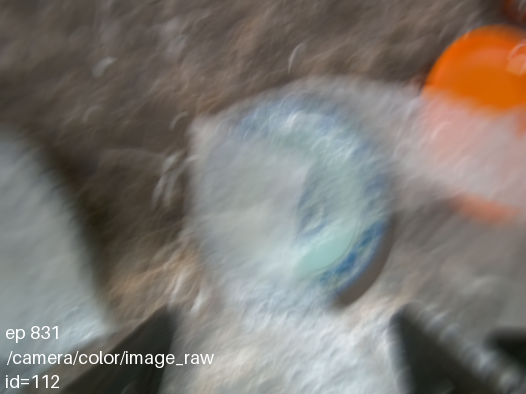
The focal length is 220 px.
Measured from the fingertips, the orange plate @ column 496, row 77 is twenty-seven centimetres away.
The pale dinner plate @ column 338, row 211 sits ten centimetres from the gripper's fingertips.
